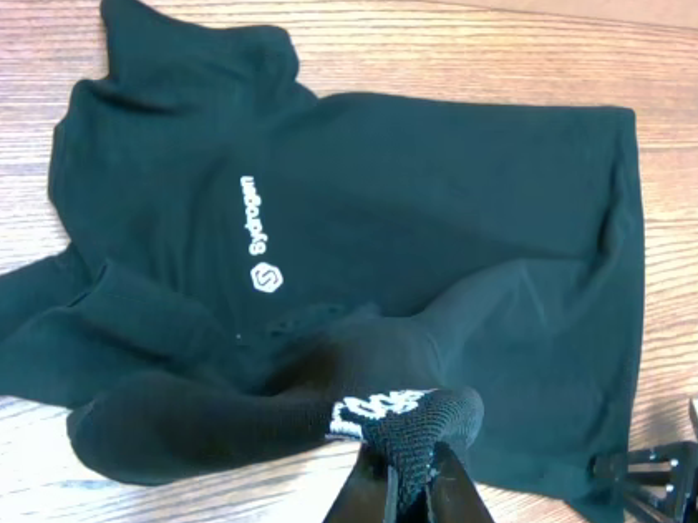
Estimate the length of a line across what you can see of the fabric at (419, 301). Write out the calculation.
True size ≈ 50.5 cm
Edges: (63, 225), (638, 348)
Apparent size = √((638 − 63)² + (348 − 225)²) = 588 px
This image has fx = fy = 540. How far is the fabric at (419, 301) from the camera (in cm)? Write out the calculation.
Distance = focal length × true size / apparent size = 540 × 50.5 / 588 = 46.4 cm
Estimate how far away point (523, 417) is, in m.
0.47
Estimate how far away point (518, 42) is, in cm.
58.6
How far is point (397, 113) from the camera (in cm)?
49.8
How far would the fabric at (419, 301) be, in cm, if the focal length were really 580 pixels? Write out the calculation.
Distance = focal length × true size / apparent size = 580 × 50.5 / 588 = 49.8 cm
